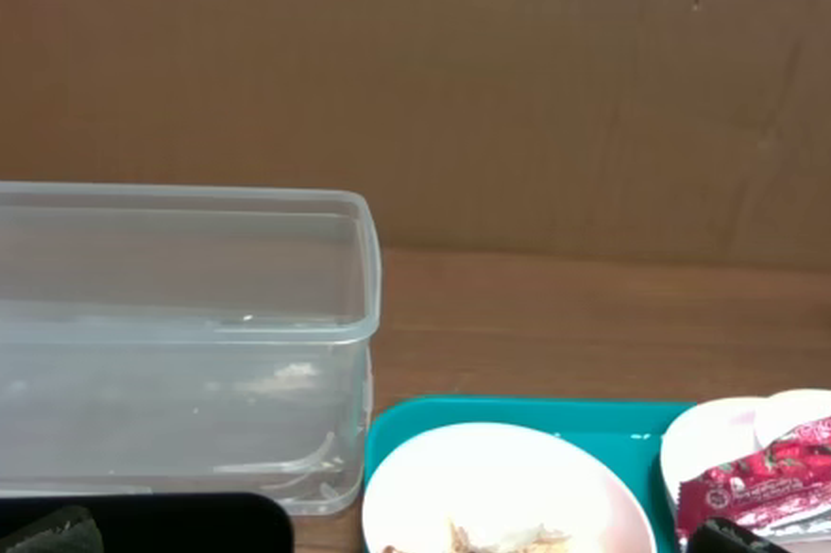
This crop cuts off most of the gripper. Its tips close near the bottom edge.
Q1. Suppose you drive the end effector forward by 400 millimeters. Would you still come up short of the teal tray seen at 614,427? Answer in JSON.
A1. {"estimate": false}

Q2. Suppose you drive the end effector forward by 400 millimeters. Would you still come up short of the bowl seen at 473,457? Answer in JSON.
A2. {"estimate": false}

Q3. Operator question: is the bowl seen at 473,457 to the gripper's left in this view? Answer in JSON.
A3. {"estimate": false}

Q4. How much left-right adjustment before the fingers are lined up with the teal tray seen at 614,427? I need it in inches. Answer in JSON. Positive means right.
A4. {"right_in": 5}

